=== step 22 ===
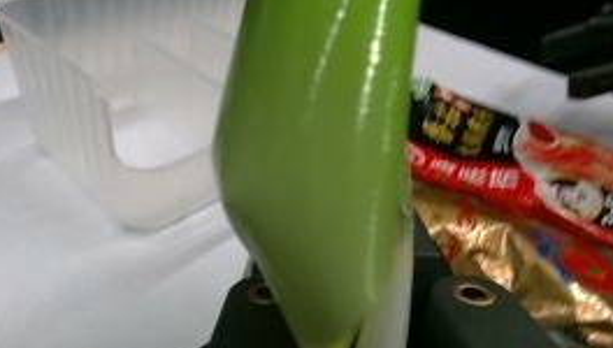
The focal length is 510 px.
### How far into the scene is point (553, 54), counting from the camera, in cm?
44.6

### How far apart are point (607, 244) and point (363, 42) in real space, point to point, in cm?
30.1

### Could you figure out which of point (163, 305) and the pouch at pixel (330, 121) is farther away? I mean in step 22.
point (163, 305)

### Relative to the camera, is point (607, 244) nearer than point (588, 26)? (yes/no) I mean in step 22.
yes

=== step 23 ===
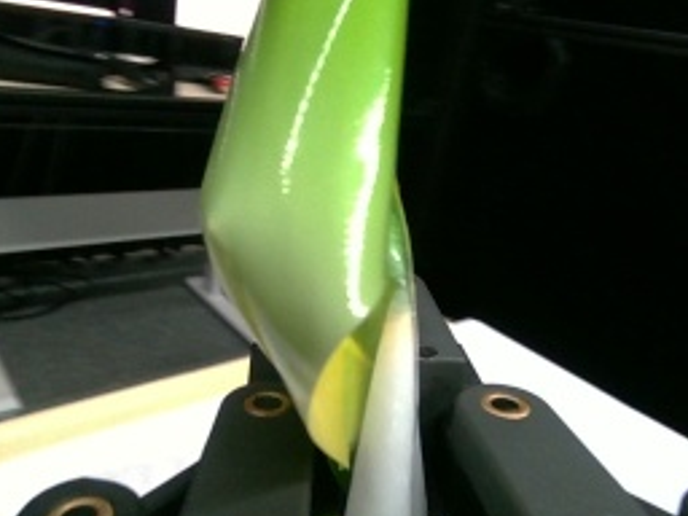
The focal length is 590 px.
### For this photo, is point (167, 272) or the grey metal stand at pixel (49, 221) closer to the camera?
grey metal stand at pixel (49, 221)

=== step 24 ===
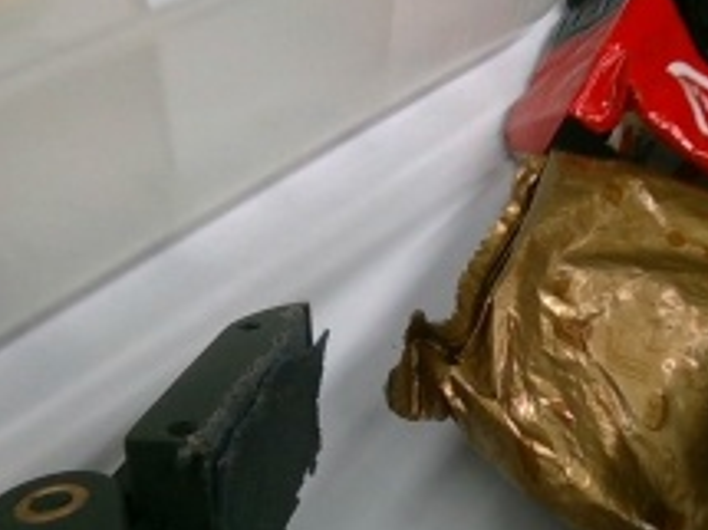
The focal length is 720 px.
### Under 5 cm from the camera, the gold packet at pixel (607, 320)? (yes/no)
no

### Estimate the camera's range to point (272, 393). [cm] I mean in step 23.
8.1

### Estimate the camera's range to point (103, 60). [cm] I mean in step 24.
10.0

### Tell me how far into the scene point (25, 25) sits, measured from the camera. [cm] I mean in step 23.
131.6

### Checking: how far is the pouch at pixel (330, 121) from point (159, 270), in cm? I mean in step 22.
22.8

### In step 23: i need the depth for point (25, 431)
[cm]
35.7

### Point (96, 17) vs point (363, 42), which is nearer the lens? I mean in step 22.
point (363, 42)

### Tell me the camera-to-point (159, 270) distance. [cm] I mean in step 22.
26.7

